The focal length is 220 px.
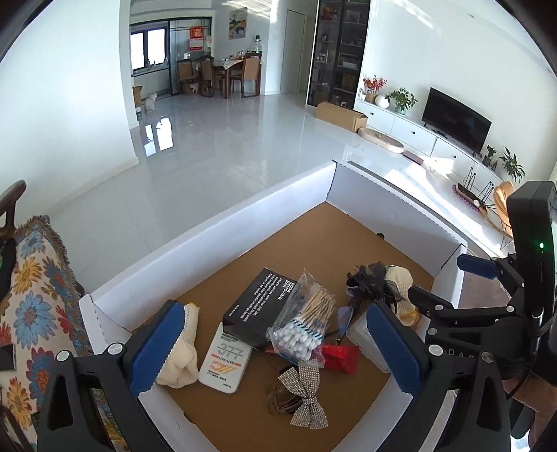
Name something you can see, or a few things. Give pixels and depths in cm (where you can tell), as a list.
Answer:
- patterned sofa throw (33, 296)
- white sunscreen tube (226, 360): 21.8 cm
- cream sock (179, 345)
- rhinestone bow (308, 395): 16.6 cm
- small red packet (340, 356): 21.6 cm

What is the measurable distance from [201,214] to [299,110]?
2638 millimetres

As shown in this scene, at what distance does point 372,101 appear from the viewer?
2.421 m

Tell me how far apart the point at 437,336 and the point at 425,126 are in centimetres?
287.8

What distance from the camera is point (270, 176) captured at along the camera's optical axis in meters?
1.608

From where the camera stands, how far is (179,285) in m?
0.270

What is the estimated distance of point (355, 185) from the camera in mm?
408

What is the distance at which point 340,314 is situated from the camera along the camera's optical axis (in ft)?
0.897

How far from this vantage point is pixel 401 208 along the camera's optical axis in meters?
0.353

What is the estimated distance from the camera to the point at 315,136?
2.304m

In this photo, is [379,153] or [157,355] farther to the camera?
[379,153]

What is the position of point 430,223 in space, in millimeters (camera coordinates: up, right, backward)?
(9, 267, -316)

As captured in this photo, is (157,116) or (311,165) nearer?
(311,165)

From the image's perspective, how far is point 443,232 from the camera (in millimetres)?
303

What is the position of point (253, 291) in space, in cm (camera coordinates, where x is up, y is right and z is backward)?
(-8.1, -3.1, -26.3)

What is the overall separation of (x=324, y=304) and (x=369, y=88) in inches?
123.21

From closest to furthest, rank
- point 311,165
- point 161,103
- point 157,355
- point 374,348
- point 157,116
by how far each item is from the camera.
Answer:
point 157,355 → point 374,348 → point 311,165 → point 157,116 → point 161,103

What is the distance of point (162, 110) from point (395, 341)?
4.177 meters
